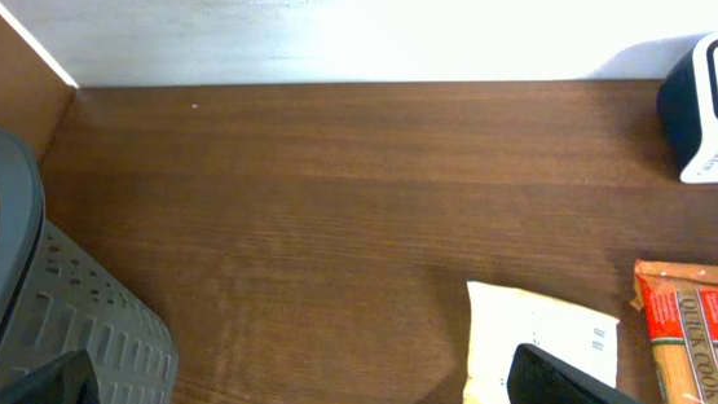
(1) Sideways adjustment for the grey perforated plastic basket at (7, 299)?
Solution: Something like 12.0 cm left.
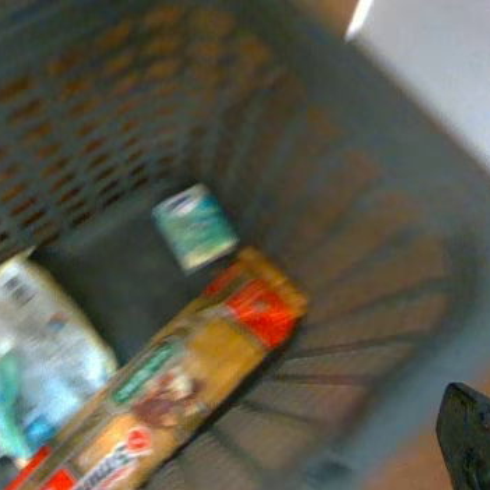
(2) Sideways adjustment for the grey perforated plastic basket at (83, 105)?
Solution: Something like 9.8 cm left.
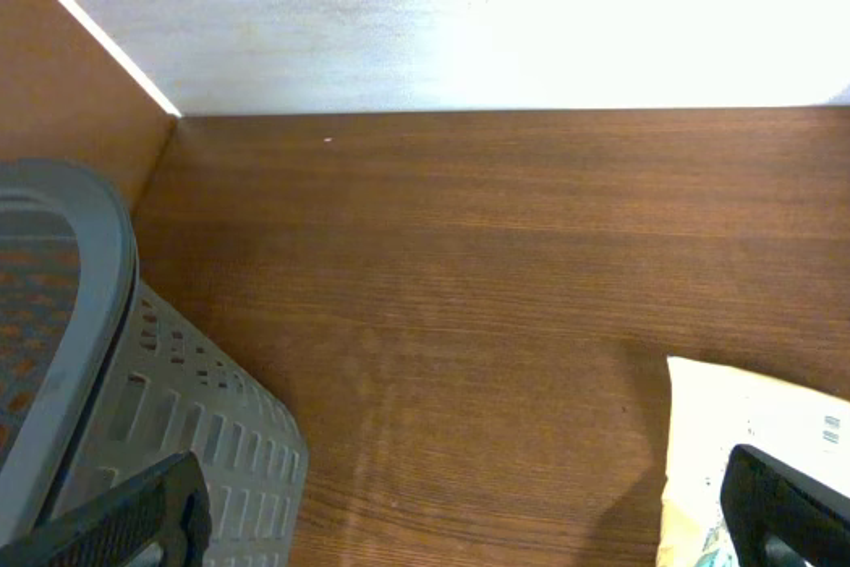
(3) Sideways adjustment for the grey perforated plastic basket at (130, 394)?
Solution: Something like 13.9 cm left.
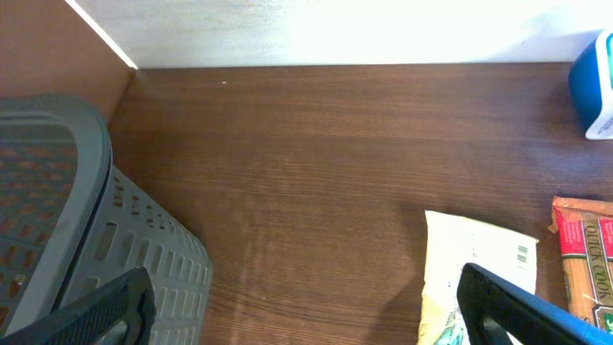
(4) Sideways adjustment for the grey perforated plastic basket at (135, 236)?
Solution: Something like 13.8 cm left.
